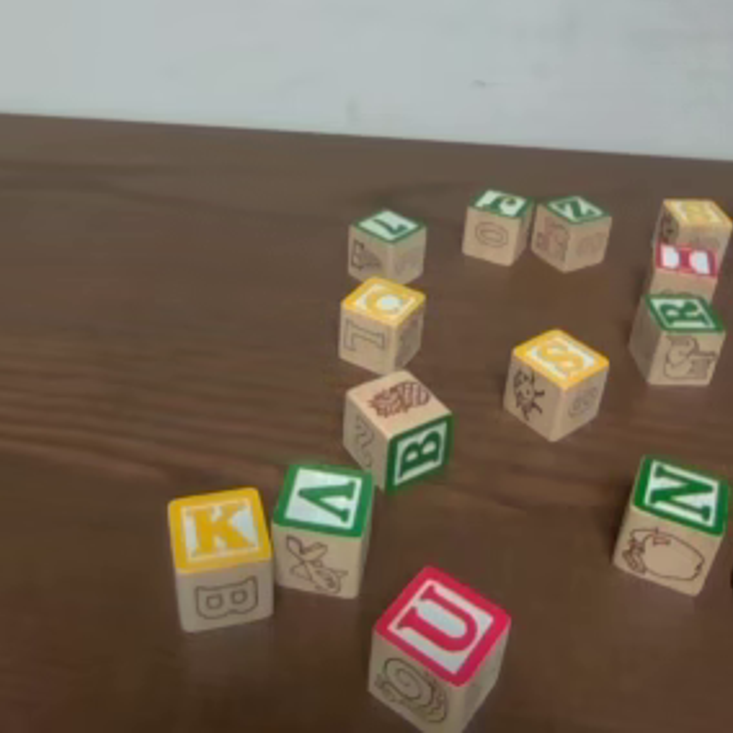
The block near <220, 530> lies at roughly 10.5 in from the camera.
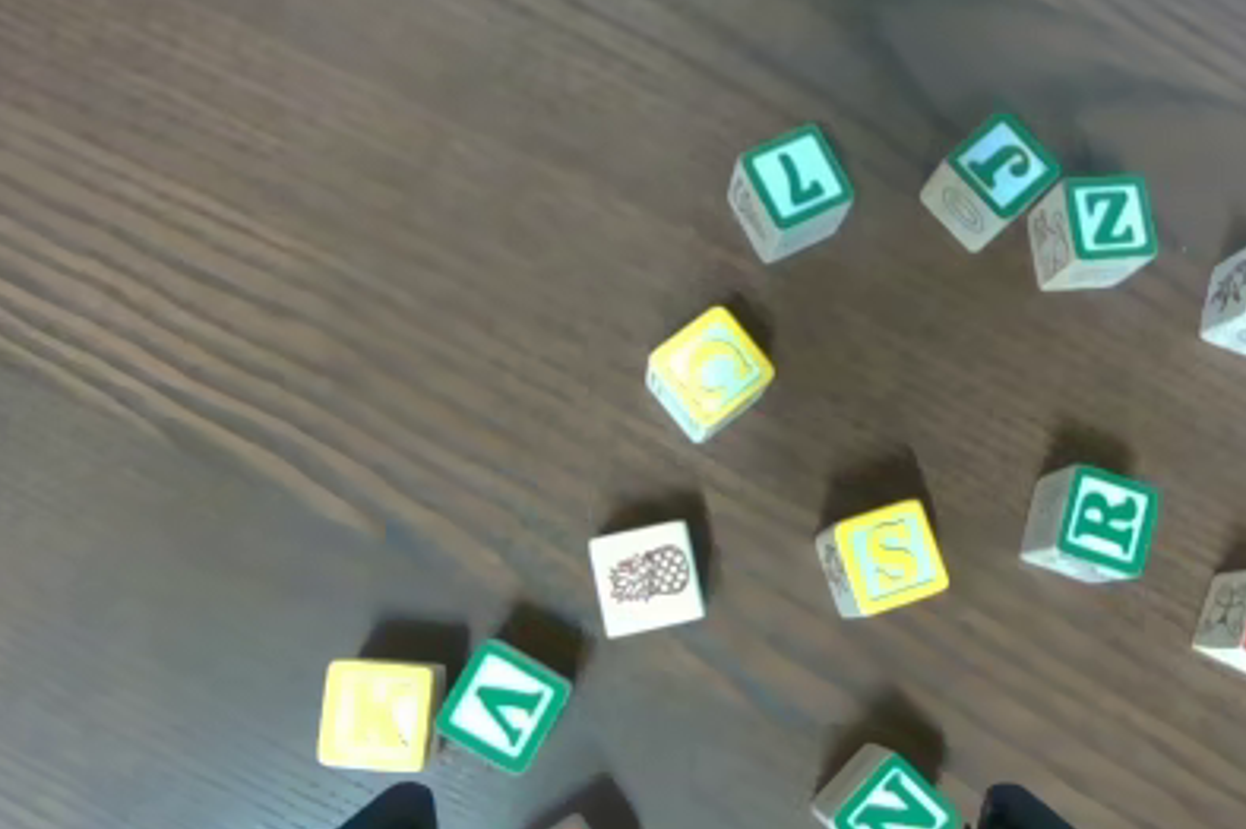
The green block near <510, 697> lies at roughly 11.9 in from the camera.
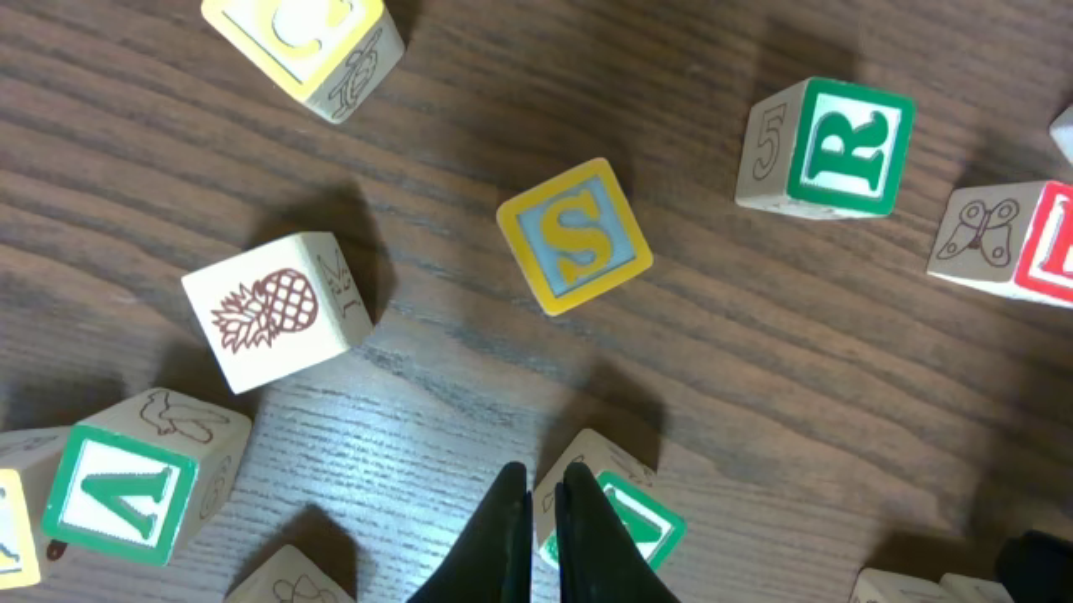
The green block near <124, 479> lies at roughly 5.1 in from the camera.
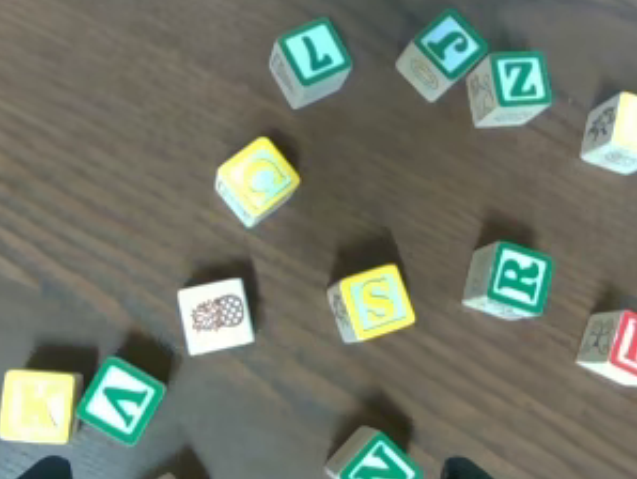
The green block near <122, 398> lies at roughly 12.2 in from the camera.
